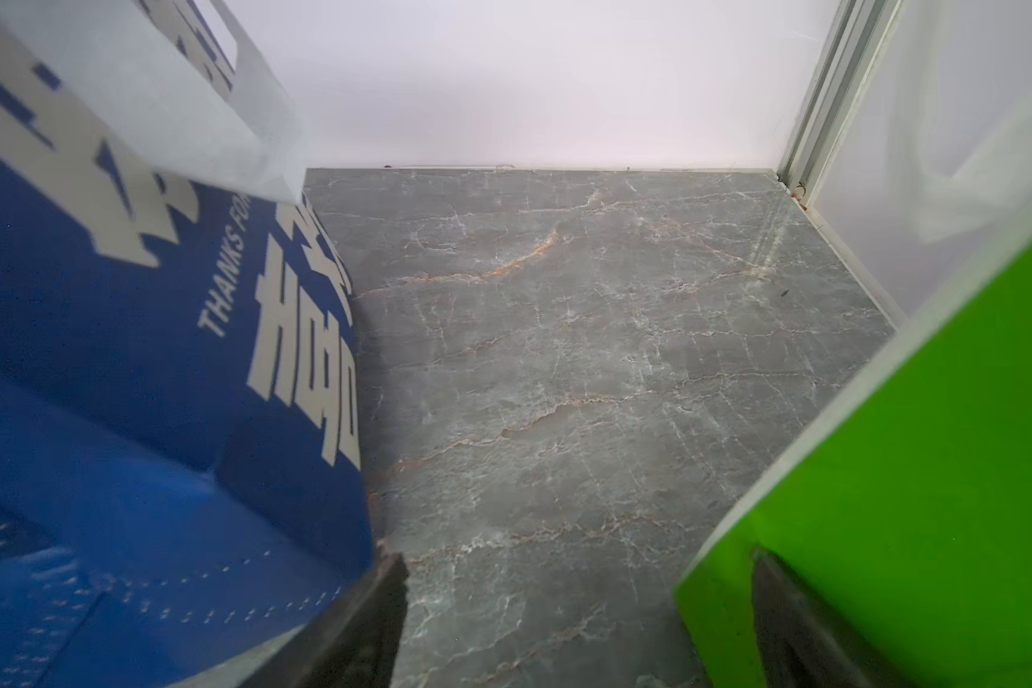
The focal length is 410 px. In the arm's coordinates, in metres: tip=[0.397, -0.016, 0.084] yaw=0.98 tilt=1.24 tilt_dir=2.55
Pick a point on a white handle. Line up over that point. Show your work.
White handle: pixel (108, 26)
Spot straight below the gripper: (574, 652)
Error right in the picture: about -0.107 m
Error up in the picture: about 0.080 m
Picture right, in the arm's axes = (cos(yaw), sin(yaw)) = (cos(0.98), sin(0.98)) = (0.557, 0.830)
Picture up, in the arm's axes = (-sin(yaw), cos(yaw)) = (-0.830, 0.557)
Move = error right * picture right + error up * picture up = -0.107 * (0.557, 0.830) + 0.080 * (-0.830, 0.557) = (-0.126, -0.044) m
New position = tip + move = (0.397, -0.016) + (-0.126, -0.044) = (0.271, -0.060) m
Distance to move = sqrt((-0.126)^2 + (-0.044)^2) = 0.133 m
Lined up to begin with (within 0.02 m)? 0.133 >= 0.02, so no
